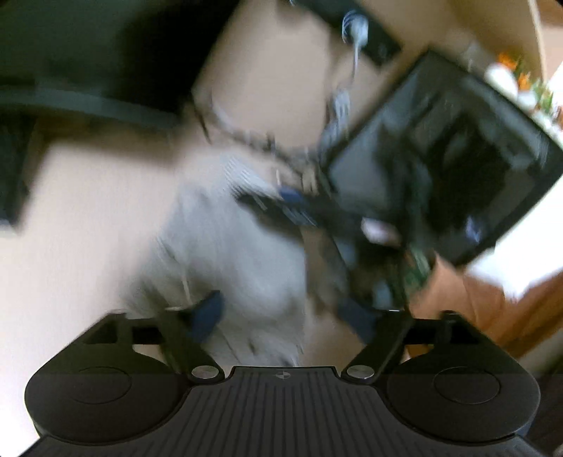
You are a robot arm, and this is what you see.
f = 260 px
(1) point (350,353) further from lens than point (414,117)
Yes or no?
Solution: no
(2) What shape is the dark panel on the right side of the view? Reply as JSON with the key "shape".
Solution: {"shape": "rectangular"}
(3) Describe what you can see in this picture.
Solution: A blurry, tilted view shows your black gripper in front of a pale surface with a crumpled grey item, a black object, some cables, dark panels and something orange-brown at the right.
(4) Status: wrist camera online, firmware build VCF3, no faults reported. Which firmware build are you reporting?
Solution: VCF3
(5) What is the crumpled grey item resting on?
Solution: The crumpled grey item is on the pale beige surface.
